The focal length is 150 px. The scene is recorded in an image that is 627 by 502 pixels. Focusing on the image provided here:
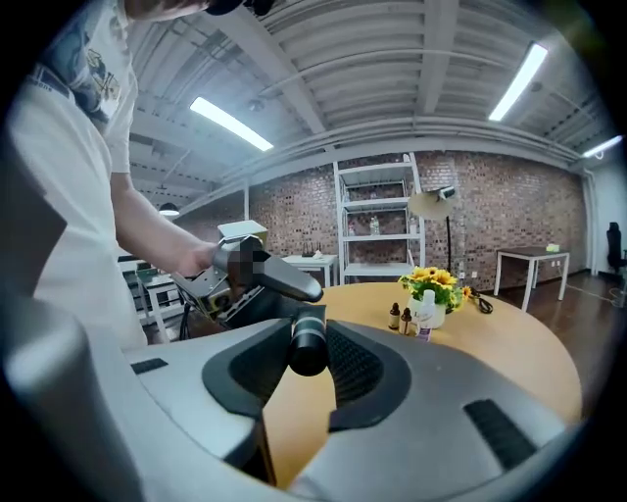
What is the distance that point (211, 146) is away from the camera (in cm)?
217.5

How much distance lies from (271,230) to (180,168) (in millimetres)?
2817

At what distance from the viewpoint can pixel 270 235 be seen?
10.032 ft

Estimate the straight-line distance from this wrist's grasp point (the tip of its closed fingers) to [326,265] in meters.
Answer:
1.698

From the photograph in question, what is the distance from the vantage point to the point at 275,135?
2.354 meters

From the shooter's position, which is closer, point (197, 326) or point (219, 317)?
point (219, 317)

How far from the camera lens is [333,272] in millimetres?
2295

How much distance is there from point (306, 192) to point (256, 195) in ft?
4.225

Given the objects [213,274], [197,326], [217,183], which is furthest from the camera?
[217,183]

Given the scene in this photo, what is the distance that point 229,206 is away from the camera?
3622mm

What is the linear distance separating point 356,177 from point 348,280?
1.576 metres

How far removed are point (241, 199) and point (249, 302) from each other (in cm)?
382.4

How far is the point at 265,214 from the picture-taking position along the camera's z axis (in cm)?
311.0

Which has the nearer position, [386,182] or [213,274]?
[213,274]

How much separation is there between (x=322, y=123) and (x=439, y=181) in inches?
78.74

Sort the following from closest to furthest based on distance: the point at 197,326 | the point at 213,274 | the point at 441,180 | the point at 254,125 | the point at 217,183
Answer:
1. the point at 213,274
2. the point at 197,326
3. the point at 441,180
4. the point at 254,125
5. the point at 217,183

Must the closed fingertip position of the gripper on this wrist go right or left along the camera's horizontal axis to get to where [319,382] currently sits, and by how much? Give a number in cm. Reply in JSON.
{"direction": "right", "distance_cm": 2.6}

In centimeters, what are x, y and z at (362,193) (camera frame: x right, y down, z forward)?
(85.9, -84.3, 226.1)

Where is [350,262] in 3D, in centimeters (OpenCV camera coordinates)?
(66.6, 28.2, 240.4)

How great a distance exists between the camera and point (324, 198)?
8.403 feet

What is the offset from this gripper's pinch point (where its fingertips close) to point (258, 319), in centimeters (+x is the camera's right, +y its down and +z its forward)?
(-6.0, 4.2, 6.6)

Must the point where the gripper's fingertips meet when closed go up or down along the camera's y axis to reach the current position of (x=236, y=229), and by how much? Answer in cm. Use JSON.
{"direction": "up", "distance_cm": 7.6}

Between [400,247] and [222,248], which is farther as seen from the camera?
[400,247]

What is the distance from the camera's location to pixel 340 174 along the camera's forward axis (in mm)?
1761

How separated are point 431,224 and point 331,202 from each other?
166.0cm

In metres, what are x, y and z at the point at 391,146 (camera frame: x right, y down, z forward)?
(1.355, -1.649, 2.016)

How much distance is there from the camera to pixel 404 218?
2.030m
